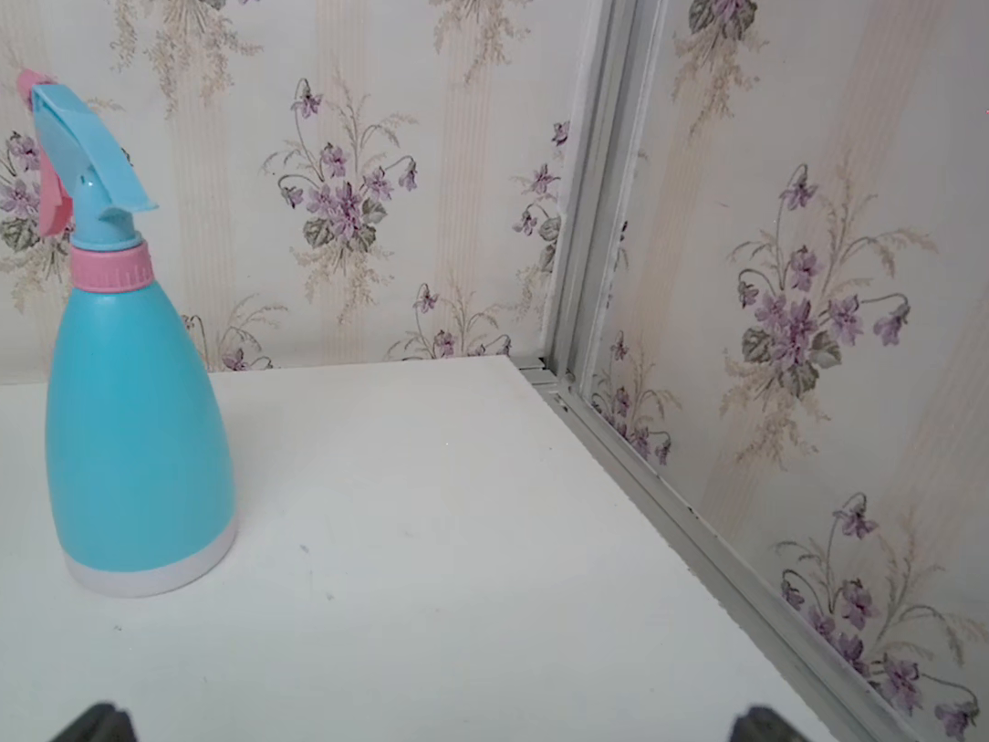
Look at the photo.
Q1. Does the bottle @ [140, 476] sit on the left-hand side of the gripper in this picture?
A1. yes

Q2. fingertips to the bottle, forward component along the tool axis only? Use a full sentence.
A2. Along the tool axis, the bottle sits beyond the tool tip by 16 centimeters.

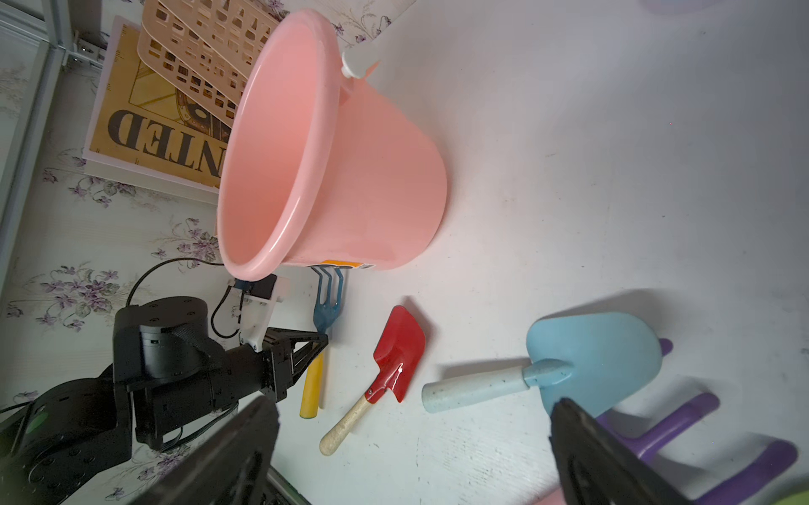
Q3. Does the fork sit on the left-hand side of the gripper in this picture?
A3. yes

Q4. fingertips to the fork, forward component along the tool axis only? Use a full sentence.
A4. Along the tool axis, the fork sits beyond the tool tip by 30 centimeters.

